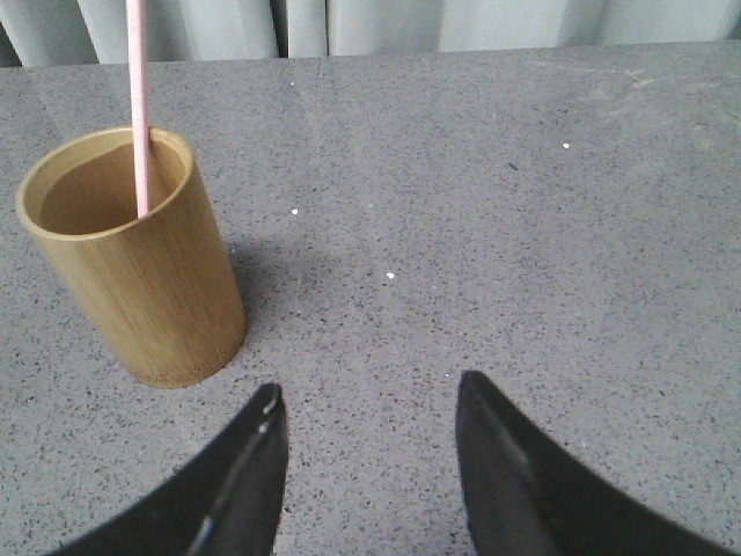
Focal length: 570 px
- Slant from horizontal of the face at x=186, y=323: 88°
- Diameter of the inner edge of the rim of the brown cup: 76 mm
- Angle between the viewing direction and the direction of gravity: 41°
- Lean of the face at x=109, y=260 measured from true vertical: 1°
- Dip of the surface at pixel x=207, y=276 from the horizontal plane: 89°
